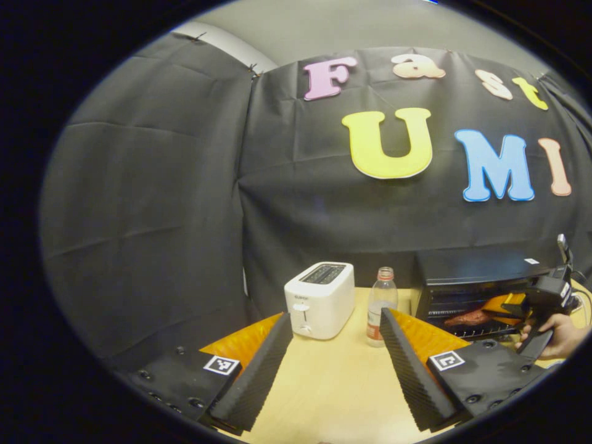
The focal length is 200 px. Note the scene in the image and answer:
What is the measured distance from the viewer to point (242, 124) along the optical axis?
2.834 ft

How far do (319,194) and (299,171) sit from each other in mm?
140

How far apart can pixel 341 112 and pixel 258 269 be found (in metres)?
0.883

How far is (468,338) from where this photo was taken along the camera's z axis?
0.248 meters

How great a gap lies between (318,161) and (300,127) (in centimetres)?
22.1

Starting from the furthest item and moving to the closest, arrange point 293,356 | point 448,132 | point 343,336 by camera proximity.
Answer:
point 448,132 → point 343,336 → point 293,356

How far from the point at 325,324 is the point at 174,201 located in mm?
634

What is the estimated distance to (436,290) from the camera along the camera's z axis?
11.38 inches

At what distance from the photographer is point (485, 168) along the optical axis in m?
0.448

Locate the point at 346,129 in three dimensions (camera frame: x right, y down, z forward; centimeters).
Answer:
(19.0, -43.0, 69.8)

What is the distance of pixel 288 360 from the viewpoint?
0.361 meters

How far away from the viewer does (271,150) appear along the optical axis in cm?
84.0

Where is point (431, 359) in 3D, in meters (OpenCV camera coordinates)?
(0.059, 0.073, 0.053)

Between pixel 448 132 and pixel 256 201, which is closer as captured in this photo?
pixel 448 132

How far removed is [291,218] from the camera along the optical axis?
813 millimetres

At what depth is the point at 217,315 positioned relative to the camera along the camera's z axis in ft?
2.180

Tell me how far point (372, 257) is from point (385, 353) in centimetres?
41.6

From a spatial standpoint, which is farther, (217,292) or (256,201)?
(256,201)

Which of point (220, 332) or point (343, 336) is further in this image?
point (220, 332)

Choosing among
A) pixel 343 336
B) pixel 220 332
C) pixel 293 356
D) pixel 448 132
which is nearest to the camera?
pixel 293 356

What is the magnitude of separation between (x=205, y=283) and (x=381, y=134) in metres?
0.926

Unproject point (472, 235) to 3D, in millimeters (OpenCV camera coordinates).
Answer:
(626, 52, 498)

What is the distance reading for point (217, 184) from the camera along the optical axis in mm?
744
